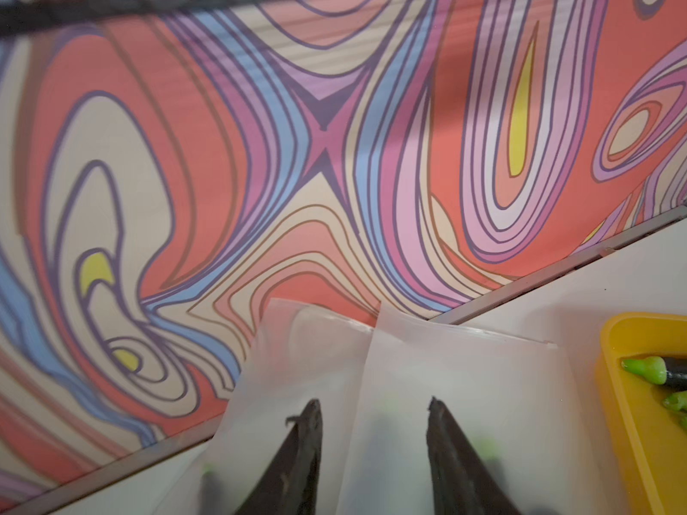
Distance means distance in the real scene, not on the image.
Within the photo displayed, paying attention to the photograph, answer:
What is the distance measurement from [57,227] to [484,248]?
448mm

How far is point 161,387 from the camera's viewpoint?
0.353 m

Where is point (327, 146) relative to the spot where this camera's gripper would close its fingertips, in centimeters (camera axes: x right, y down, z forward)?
(-2.3, -14.3, 16.5)

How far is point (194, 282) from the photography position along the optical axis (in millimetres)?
296

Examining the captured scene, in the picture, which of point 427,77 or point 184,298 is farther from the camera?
point 184,298

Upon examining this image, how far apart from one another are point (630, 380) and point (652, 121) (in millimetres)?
330

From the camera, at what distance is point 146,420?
0.372 meters

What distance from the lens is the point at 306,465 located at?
76 millimetres

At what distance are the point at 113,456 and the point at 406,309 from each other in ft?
1.330

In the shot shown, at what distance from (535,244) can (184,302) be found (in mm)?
481

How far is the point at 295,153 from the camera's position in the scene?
0.842 feet

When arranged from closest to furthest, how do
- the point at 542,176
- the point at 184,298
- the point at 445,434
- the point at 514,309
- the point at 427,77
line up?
the point at 445,434
the point at 427,77
the point at 184,298
the point at 542,176
the point at 514,309

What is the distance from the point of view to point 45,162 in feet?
0.708

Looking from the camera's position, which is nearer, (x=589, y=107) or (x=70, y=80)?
(x=70, y=80)

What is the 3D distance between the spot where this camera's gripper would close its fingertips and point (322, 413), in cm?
28.0

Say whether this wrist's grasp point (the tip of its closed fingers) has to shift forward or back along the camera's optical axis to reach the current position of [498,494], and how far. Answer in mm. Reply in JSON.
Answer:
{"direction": "back", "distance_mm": 38}

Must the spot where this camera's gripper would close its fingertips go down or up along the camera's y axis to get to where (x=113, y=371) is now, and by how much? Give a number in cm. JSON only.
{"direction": "down", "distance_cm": 6.0}

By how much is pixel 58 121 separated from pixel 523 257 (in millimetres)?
532

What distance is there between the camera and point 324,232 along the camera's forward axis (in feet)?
1.015

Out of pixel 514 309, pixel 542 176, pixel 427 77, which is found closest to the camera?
pixel 427 77

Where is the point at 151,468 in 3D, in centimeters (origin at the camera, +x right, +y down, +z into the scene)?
(-22.2, 23.2, 36.7)

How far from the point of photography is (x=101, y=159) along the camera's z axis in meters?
0.223

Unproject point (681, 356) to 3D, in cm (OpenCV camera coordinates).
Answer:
(38.7, 10.6, 29.1)

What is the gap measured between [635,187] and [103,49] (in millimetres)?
669

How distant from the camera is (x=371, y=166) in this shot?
0.929 ft

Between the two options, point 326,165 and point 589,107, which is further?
point 589,107

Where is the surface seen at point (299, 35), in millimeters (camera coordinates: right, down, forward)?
(-31, -152, 212)
